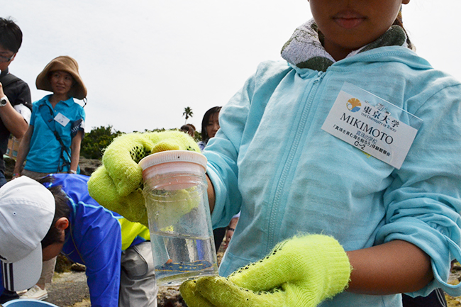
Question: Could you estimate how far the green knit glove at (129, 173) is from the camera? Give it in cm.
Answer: Approx. 60.3 centimeters.

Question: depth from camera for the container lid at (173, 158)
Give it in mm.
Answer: Approx. 583 millimeters.

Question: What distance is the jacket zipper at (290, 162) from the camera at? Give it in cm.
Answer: Approx. 66.7 centimeters.

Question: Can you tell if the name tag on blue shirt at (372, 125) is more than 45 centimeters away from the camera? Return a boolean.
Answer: True

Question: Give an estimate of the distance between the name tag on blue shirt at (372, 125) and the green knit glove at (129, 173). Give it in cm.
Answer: Approx. 26.9 centimeters.

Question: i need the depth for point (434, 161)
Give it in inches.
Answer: Approx. 24.4 inches.

